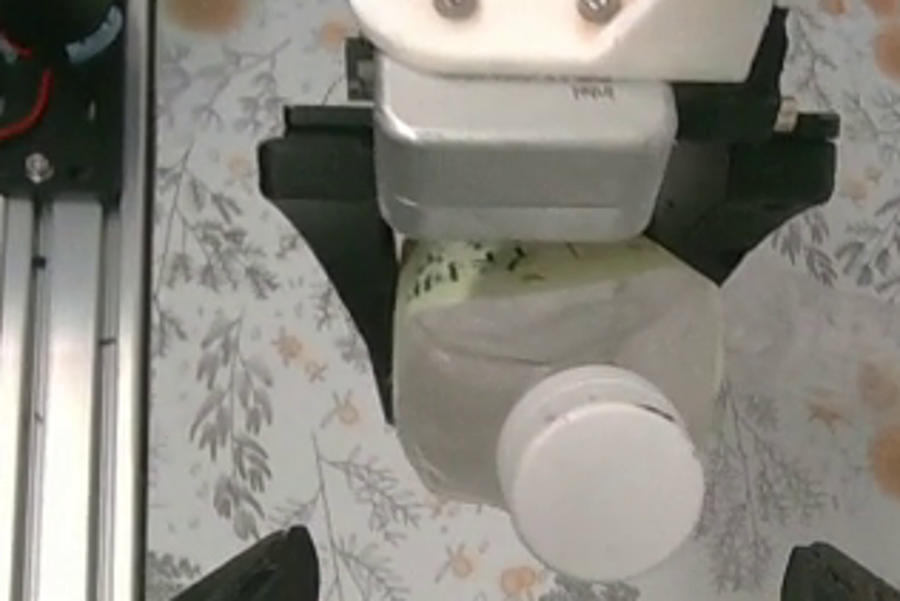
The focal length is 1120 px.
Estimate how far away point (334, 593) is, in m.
0.502
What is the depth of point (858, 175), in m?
0.646
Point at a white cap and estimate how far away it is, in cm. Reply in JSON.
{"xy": [602, 479], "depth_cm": 16.4}
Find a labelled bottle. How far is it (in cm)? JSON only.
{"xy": [585, 368], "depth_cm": 17.3}
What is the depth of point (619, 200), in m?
0.166
